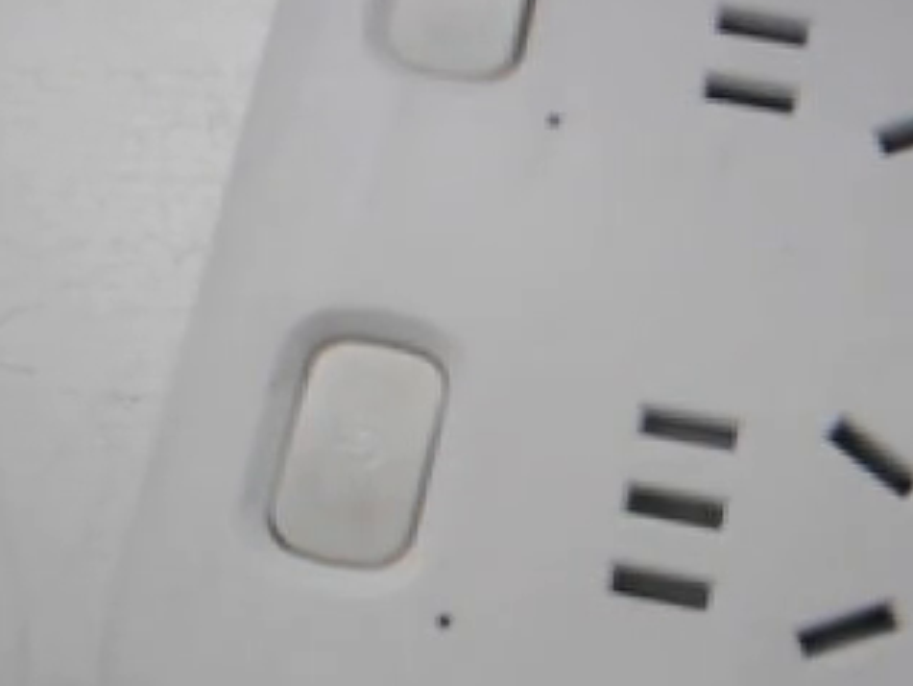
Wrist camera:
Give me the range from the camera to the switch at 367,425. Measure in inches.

That's 3.9 in.

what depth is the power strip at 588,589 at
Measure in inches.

Roughly 3.7 in from the viewpoint.

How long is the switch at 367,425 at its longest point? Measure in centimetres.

Approximately 1.5 cm.

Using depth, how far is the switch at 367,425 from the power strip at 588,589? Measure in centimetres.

It's about 1.9 cm.

